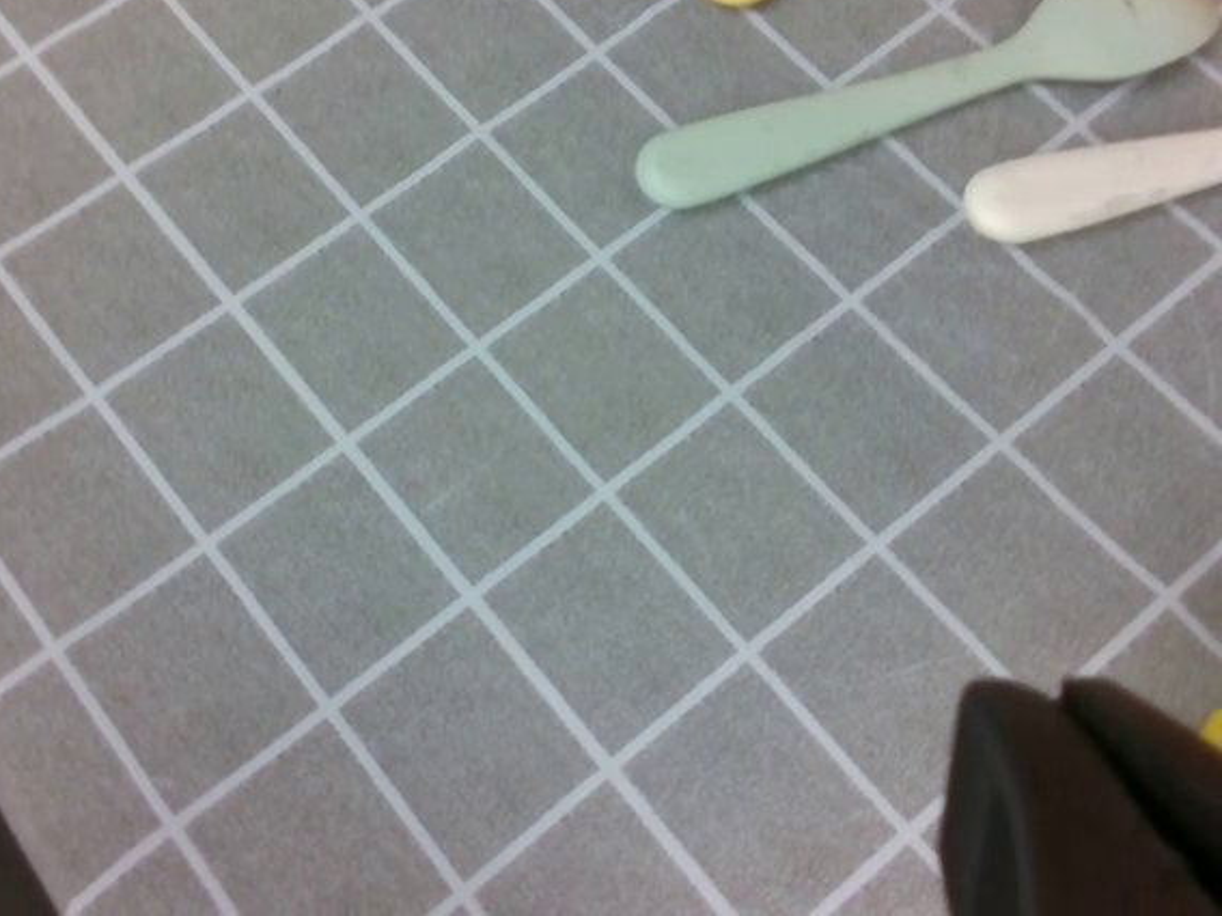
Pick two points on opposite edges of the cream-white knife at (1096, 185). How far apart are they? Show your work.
Actual size ≈ 1.9 cm
Edge pixels: (1087, 148), (1105, 221)
Size in pixels = √((1105 - 1087)² + (221 - 148)²) = 75 px
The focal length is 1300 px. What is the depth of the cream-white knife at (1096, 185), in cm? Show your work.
Distance = focal length × actual size / size in pixels = 1300 × 1.9 / 75 = 32.9 cm
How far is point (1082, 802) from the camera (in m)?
0.093
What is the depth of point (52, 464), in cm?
31.0
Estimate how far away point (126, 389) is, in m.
0.317
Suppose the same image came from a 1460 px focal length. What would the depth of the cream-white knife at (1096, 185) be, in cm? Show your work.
Distance = focal length × actual size / size in pixels = 1460 × 1.9 / 75 = 37.0 cm
